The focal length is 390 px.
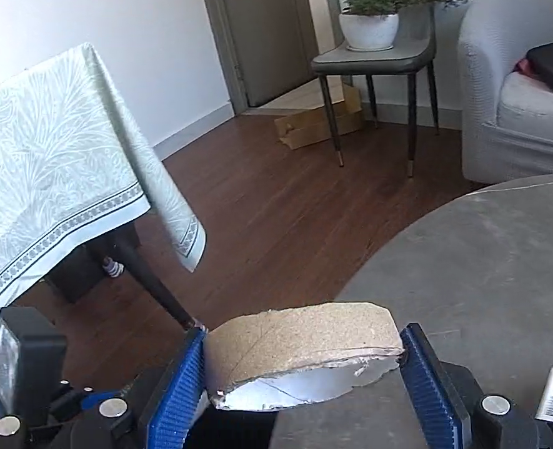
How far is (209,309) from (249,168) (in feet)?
2.70

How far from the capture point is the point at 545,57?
92.8cm

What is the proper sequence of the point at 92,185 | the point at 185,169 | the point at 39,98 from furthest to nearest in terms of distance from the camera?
the point at 185,169, the point at 92,185, the point at 39,98

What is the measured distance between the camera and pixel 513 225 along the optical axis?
25.5 centimetres

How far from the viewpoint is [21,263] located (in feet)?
1.57

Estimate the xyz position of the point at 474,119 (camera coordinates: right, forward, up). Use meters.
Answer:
(0.526, 0.904, 0.285)

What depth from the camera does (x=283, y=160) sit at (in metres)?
1.67

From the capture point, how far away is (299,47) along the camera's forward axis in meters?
2.58

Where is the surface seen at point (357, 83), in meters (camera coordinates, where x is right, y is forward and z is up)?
(0.383, 1.732, 0.682)

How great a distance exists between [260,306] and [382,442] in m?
0.83

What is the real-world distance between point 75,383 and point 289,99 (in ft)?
6.85

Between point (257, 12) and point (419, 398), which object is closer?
point (419, 398)

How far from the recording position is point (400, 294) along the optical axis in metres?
0.23

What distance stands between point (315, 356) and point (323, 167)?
1479 millimetres

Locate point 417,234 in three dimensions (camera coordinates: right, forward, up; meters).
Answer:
(0.106, 0.276, -0.007)

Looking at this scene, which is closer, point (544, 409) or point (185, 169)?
point (544, 409)

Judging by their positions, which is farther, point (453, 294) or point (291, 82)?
point (291, 82)

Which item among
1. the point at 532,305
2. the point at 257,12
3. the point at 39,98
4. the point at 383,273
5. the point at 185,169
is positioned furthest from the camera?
the point at 257,12

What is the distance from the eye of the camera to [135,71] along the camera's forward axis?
181.9 cm

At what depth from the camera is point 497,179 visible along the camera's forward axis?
96.6 cm

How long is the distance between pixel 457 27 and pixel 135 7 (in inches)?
61.56

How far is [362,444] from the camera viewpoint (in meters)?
0.16

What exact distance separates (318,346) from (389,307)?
0.478 ft
